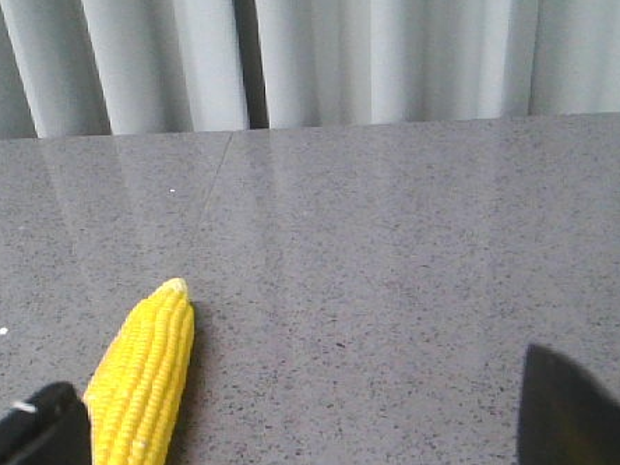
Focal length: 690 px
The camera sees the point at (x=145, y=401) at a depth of 0.35 m.
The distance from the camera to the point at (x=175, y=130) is 0.80 m.
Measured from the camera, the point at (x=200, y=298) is 0.49 m away.
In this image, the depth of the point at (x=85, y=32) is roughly 0.74 m.
